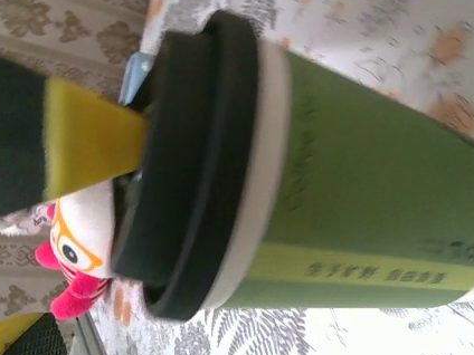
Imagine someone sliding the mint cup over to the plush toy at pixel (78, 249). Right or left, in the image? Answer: left
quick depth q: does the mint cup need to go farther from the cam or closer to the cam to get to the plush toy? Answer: farther
